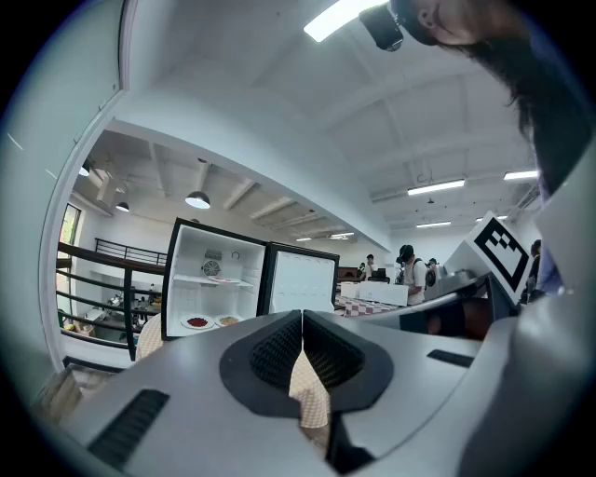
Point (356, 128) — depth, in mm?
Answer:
2107 millimetres.
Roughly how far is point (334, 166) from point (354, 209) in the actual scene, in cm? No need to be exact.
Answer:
106 centimetres.
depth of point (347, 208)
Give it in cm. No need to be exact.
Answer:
289 centimetres.
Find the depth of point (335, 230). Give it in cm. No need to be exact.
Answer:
531 centimetres.
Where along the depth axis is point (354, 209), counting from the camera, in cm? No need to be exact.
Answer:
309 centimetres.
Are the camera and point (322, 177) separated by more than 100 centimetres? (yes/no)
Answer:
Yes.
